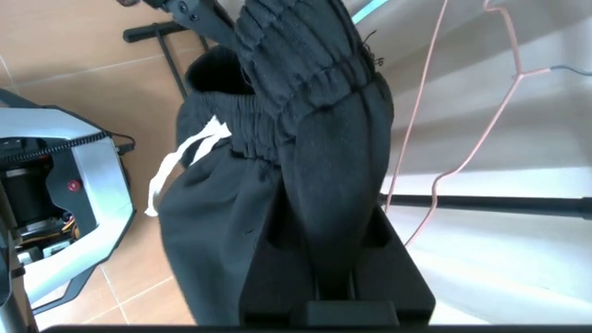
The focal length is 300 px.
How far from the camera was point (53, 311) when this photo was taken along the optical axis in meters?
1.005

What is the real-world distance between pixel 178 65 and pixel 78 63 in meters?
0.336

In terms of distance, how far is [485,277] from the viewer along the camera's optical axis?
64.8cm

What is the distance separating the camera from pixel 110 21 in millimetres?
1078

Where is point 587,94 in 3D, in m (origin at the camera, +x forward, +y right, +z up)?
(0.401, 0.399, 0.099)

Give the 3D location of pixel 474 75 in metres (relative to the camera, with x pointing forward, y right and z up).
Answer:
(0.519, 0.317, 0.162)

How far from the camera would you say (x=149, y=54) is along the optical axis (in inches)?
44.65

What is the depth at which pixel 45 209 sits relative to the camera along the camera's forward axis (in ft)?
2.655

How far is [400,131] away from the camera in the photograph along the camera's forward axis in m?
0.734

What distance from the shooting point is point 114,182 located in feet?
2.835

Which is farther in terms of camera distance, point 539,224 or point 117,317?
point 117,317

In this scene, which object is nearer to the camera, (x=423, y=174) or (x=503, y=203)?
(x=503, y=203)

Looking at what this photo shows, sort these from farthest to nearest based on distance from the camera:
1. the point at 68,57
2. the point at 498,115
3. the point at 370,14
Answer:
the point at 68,57 > the point at 370,14 > the point at 498,115

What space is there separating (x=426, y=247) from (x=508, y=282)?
19.5 cm

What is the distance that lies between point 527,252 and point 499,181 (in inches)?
6.01

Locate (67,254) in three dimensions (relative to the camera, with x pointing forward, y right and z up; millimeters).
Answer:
(807, -621, -239)

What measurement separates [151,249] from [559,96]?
124.8cm

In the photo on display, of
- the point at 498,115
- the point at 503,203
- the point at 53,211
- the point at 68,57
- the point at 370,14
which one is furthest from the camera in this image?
the point at 68,57

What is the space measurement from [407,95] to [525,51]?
0.244 m

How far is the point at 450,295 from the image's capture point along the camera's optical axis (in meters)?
0.761

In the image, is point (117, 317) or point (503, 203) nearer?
point (503, 203)

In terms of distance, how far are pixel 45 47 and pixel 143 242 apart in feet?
2.462

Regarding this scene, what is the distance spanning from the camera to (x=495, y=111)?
0.518m
